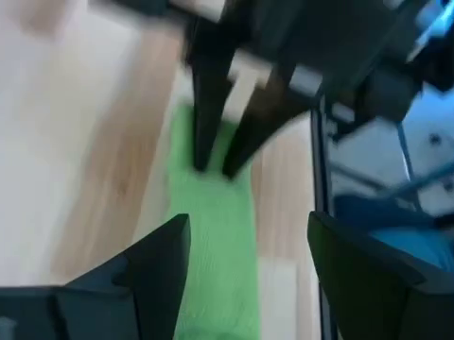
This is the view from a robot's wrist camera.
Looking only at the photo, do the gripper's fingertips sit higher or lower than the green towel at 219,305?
higher

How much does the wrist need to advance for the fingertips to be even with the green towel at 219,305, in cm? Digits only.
5.4

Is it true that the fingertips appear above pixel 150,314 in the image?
yes

